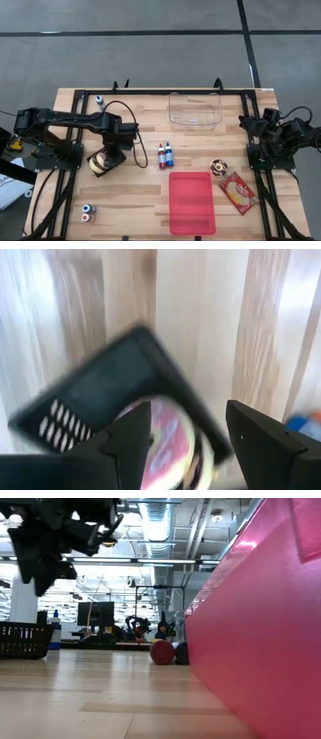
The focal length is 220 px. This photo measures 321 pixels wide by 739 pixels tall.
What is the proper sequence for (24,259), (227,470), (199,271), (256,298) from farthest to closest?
(227,470)
(256,298)
(199,271)
(24,259)

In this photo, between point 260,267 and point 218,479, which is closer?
point 260,267

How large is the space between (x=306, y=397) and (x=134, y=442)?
29.0cm

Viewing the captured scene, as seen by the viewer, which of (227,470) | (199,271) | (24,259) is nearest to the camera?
(24,259)

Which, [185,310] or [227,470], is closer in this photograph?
[185,310]

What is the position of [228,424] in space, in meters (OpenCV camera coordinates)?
(0.033, 0.027, 0.103)

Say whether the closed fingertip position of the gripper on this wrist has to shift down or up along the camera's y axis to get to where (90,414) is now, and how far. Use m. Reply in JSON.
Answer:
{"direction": "down", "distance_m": 0.023}

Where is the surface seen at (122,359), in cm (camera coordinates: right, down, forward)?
(-3.4, -0.9, 19.8)

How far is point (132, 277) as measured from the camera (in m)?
0.18

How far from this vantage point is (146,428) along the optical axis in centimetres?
8.9

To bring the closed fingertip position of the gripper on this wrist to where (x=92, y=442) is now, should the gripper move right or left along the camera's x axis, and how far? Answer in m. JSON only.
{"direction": "left", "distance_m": 0.036}

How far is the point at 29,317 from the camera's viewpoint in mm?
172

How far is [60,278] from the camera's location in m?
0.17

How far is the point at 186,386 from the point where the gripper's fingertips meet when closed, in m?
0.07

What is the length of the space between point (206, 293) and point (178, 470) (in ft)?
0.51

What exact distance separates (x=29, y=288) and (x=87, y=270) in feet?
0.15

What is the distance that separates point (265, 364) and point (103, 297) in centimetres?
18.6

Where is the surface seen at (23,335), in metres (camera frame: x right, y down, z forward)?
(-0.108, -0.027, 0.175)

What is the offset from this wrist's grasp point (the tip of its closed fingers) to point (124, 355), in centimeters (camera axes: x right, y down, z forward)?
(-4.8, -3.2, 8.8)

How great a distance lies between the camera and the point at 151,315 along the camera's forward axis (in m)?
0.19

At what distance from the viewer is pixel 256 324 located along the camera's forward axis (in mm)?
224

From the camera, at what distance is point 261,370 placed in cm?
24.5

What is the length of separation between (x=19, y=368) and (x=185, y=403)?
0.464 feet

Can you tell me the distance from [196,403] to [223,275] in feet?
0.40

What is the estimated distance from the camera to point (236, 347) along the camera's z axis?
0.743 ft

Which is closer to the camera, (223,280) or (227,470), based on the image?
(223,280)

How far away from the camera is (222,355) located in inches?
8.89
